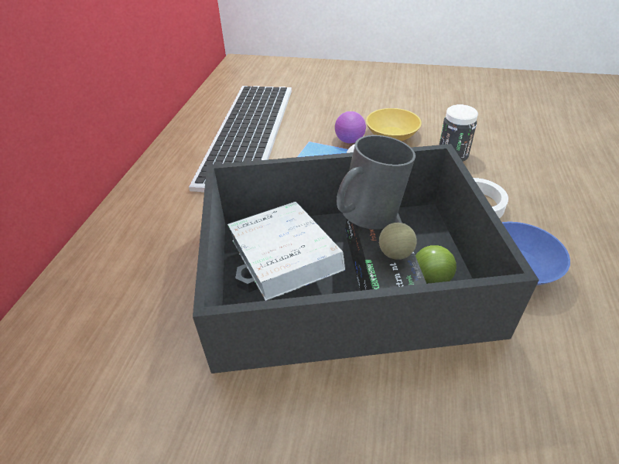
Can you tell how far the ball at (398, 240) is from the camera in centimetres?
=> 59.3 cm
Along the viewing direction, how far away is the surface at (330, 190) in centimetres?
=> 77.0 cm
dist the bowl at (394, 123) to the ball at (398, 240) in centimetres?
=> 50.5 cm
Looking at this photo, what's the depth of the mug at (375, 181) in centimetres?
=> 61.1 cm
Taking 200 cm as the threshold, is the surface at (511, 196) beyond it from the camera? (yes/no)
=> No
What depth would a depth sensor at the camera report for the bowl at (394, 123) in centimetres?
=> 102.1 cm
